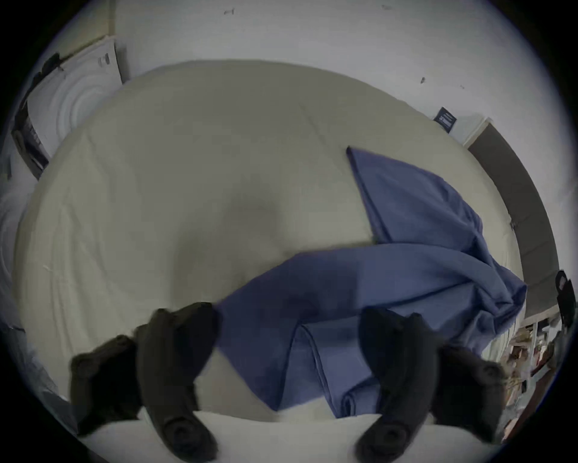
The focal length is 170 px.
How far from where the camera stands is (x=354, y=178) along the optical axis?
0.592 feet

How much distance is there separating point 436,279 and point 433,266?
0.02m

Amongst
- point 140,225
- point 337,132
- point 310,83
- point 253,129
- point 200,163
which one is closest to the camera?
point 140,225

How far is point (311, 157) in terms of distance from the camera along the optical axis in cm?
18.1

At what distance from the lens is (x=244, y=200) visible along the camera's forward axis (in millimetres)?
141

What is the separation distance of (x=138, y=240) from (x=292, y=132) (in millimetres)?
208

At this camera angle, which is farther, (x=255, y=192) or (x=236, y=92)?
(x=236, y=92)

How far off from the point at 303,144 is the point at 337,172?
55 mm

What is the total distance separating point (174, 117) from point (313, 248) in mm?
272

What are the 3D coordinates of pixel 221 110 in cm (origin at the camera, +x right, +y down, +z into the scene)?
(-10.1, -18.2, 19.9)

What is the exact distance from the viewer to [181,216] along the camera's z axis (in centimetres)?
12.4

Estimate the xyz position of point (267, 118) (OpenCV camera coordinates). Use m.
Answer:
(-0.031, -0.159, 0.203)

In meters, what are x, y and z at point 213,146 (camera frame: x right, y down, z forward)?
(-0.084, -0.096, 0.163)

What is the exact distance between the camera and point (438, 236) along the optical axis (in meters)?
0.18

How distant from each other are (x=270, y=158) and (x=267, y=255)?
10.4 centimetres

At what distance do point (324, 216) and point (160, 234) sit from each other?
0.14 metres

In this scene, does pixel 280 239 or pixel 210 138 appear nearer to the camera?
pixel 280 239

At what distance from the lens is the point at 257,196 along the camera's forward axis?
5.72 inches

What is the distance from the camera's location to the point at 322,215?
15.0 cm

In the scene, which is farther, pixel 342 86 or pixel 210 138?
pixel 342 86

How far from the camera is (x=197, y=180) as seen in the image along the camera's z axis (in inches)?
5.55

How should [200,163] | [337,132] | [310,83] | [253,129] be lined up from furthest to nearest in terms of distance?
[310,83] > [337,132] > [253,129] > [200,163]

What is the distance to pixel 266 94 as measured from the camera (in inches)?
9.66
